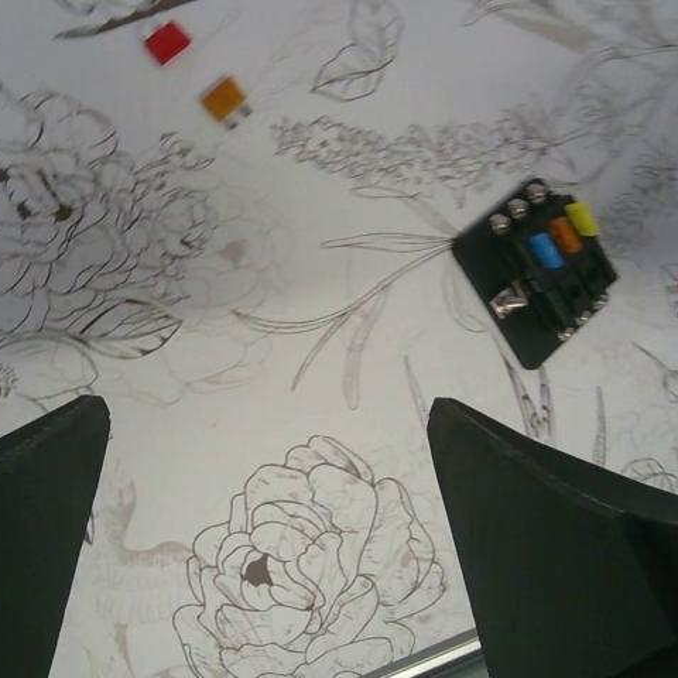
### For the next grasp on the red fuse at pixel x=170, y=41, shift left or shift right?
Left

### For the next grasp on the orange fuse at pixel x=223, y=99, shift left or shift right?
Left

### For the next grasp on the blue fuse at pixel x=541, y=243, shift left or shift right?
Right

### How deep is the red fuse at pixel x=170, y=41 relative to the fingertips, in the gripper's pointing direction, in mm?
Approximately 184 mm

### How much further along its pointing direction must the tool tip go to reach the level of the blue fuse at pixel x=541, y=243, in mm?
Approximately 134 mm

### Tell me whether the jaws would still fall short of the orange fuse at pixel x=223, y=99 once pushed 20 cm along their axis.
No

